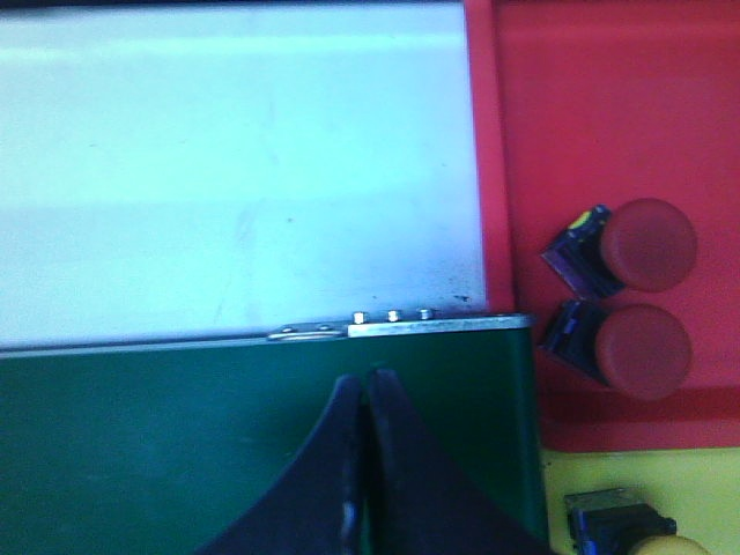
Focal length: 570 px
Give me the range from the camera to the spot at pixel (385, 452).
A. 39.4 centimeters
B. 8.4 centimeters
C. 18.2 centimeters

B

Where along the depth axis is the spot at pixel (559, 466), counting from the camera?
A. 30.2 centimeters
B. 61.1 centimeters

A

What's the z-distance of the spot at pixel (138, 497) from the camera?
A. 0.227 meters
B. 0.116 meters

A

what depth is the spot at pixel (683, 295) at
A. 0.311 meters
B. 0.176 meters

A

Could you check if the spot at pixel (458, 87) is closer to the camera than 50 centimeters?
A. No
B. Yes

B

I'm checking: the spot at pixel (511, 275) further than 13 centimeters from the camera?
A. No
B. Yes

B

